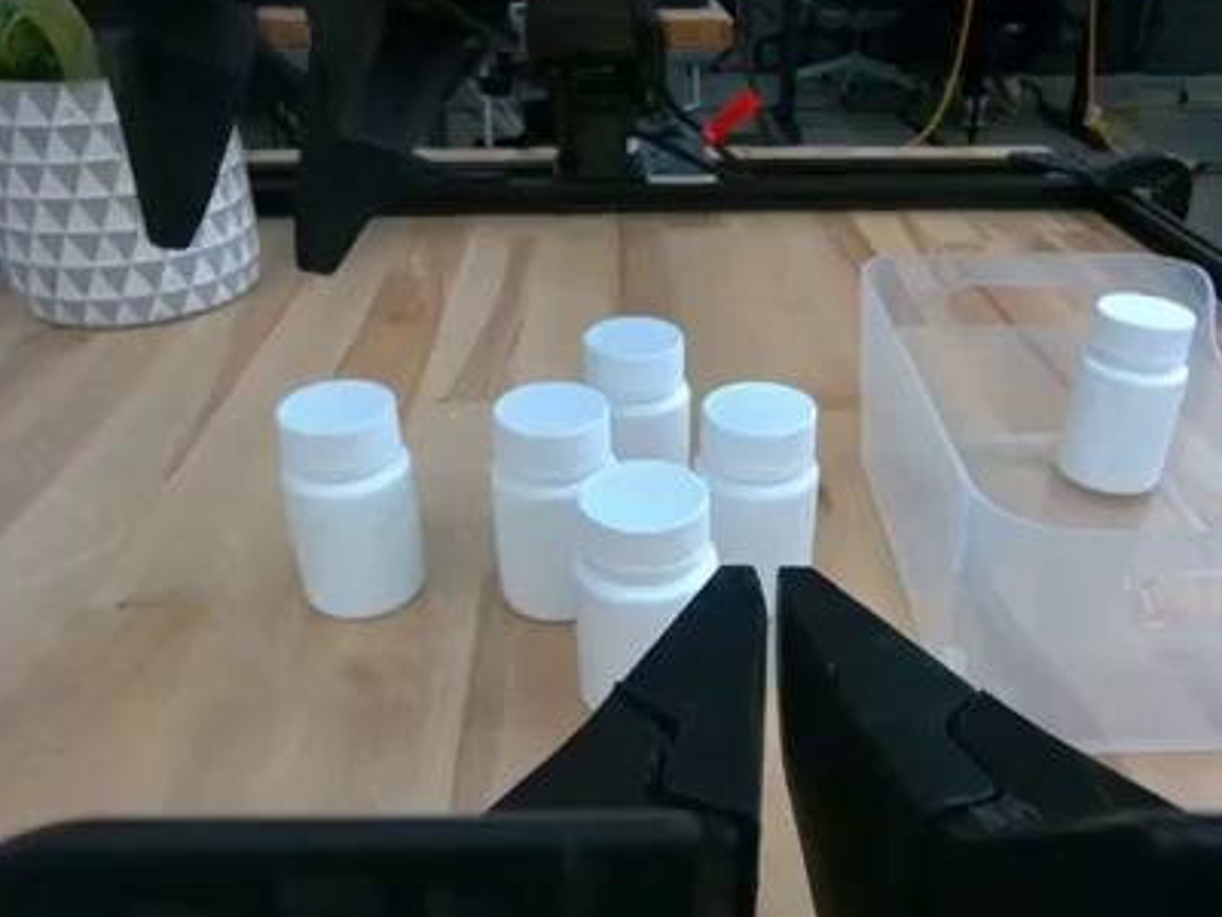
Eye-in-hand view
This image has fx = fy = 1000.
> Measure the width of the outer bottle @ (x=343, y=453) from the image.
3.8 cm
> Looking at the cap @ (x=756, y=414), how wide is it?
3.3 cm
> Tell me the actual length of the outer bottle @ (x=343, y=453).
7.7 cm
